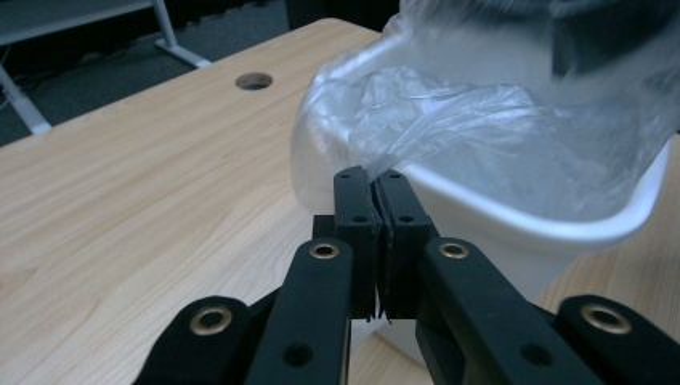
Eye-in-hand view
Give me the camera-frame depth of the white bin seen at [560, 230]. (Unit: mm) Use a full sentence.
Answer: The range from the camera to the white bin seen at [560, 230] is 95mm.
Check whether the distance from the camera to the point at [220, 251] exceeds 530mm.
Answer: No
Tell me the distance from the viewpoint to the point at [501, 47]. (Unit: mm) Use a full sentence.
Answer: The point at [501, 47] has a depth from the camera of 182mm.
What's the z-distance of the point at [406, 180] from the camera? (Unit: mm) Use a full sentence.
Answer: The estimated depth of the point at [406, 180] from the camera is 102mm.
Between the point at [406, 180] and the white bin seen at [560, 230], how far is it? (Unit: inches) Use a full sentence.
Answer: The point at [406, 180] lies at a distance from the white bin seen at [560, 230] of about 1.7in.
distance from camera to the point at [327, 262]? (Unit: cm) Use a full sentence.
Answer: The point at [327, 262] has a depth from the camera of 7.1cm.
